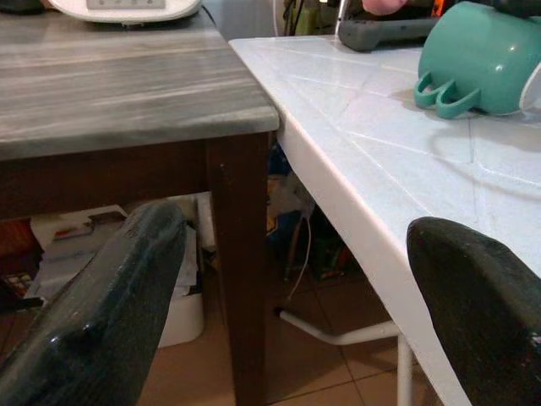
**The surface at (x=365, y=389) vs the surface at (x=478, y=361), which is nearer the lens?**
surface at (x=478, y=361)

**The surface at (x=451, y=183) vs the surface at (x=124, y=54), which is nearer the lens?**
surface at (x=451, y=183)

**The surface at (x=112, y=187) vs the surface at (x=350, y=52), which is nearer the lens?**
surface at (x=112, y=187)

